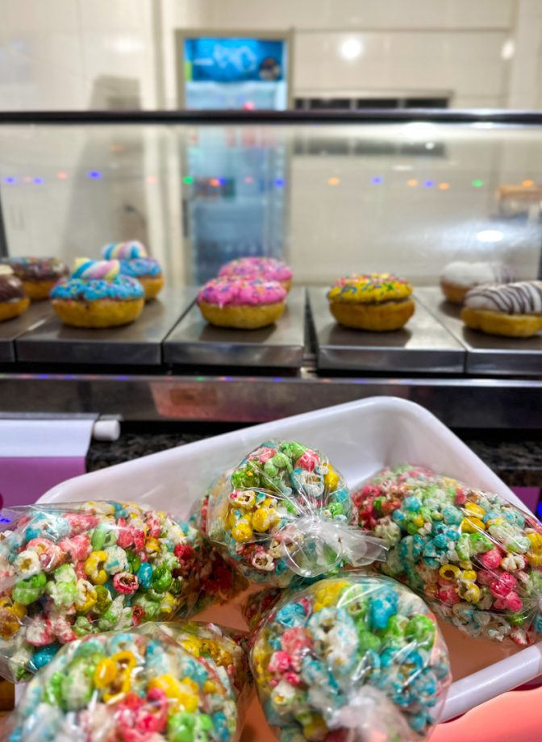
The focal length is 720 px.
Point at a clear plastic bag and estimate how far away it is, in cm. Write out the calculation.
Pixel: (286, 516)
Edge pixels: (209, 492), (385, 550)
Size in the image = sqrt((385 - 209)**2 + (550 - 492)**2) = 185 px
Physical size ~ 11.5 cm
Depth = focal length * physical size / size in the image = 720 * 11.5 / 185 = 44.8 cm
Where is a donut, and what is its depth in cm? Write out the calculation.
Pixel: (97, 296)
Edge pixels: (51, 297), (144, 294)
Size in the image = sqrt((144 - 51)**2 + (297 - 294)**2) = 93 px
Physical size ~ 9.2 cm
Depth = focal length * physical size / size in the image = 720 * 9.2 / 93 = 71.2 cm
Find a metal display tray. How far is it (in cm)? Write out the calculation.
Pixel: (109, 339)
Edge pixels: (17, 356), (193, 302)
Size in the image = sqrt((193 - 17)**2 + (356 - 302)**2) = 184 px
Physical size ~ 17.3 cm
Depth = focal length * physical size / size in the image = 720 * 17.3 / 184 = 67.7 cm
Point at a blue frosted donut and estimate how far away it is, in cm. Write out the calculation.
Pixel: (98, 289)
Edge pixels: (51, 291), (143, 289)
Size in the image = sqrt((143 - 51)**2 + (291 - 289)**2) = 92 px
Physical size ~ 9.1 cm
Depth = focal length * physical size / size in the image = 720 * 9.1 / 92 = 71.2 cm
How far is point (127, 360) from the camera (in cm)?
67.5
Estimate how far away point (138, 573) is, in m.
0.439
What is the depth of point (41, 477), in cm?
62.9
